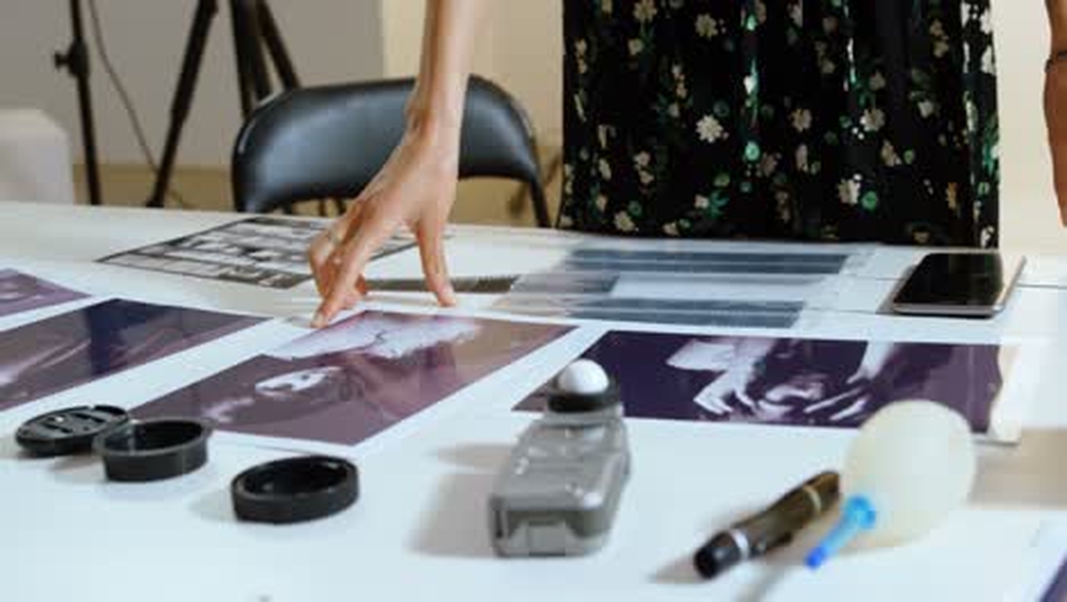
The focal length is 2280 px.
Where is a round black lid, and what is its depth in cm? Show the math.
Pixel: (295, 489)
Endpoints: (233, 498), (359, 480)
Apparent size = √((359 − 233)² + (498 − 480)²) = 127 px
True size ≈ 7.4 cm
Distance = focal length × true size ÷ apparent size = 2280 × 7.4 ÷ 127 = 132.9 cm
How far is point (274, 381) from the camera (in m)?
1.580
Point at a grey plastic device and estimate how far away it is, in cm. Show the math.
Pixel: (564, 480)
Endpoints: (520, 555), (612, 386)
Apparent size = √((612 − 520)² + (555 − 386)²) = 192 px
True size ≈ 10.5 cm
Distance = focal length × true size ÷ apparent size = 2280 × 10.5 ÷ 192 = 124.7 cm
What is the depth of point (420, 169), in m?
1.862
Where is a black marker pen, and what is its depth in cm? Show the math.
Pixel: (769, 525)
Endpoints: (696, 568), (835, 484)
Apparent size = √((835 − 696)² + (568 − 484)²) = 162 px
True size ≈ 8.8 cm
Distance = focal length × true size ÷ apparent size = 2280 × 8.8 ÷ 162 = 123.9 cm
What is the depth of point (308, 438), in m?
1.450
